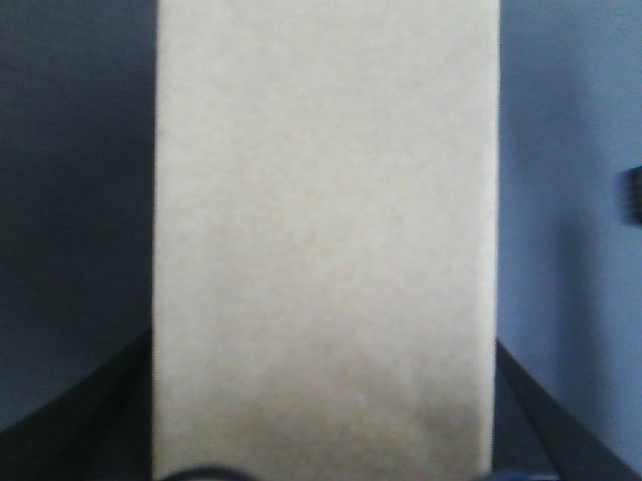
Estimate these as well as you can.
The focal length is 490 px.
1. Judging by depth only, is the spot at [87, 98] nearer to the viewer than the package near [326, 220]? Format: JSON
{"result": false}
